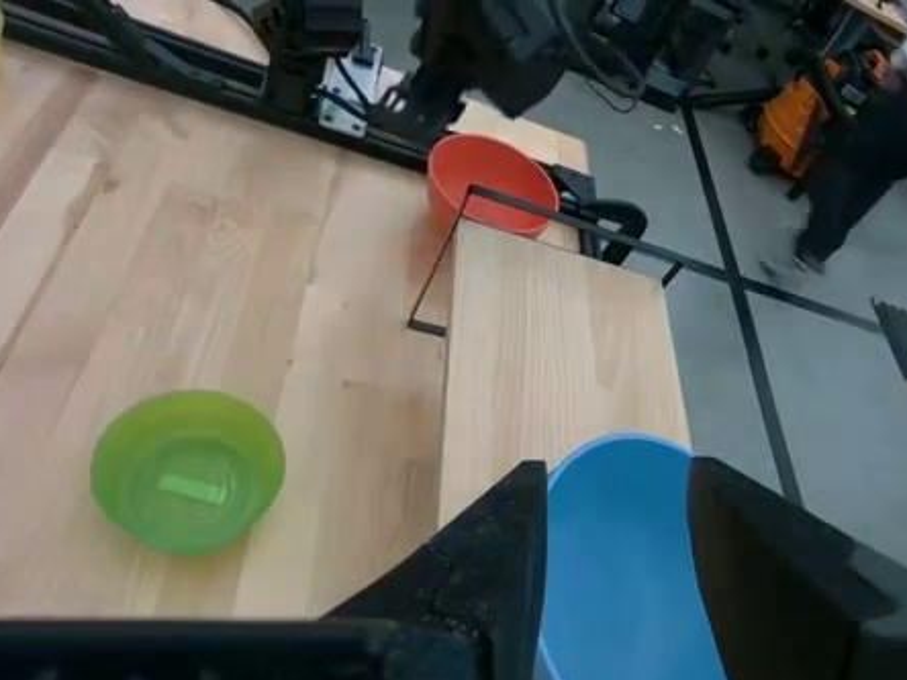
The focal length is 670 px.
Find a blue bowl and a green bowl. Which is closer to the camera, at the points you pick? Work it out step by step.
Blue bowl: pixel (632, 674), depth ≈ 33.6 cm
Green bowl: pixel (186, 470), depth ≈ 48.3 cm
Compare the depths: 33.6 < 48.3
Closer to the camera: blue bowl
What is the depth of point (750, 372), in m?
2.209
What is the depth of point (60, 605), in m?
0.410
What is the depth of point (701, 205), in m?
2.743
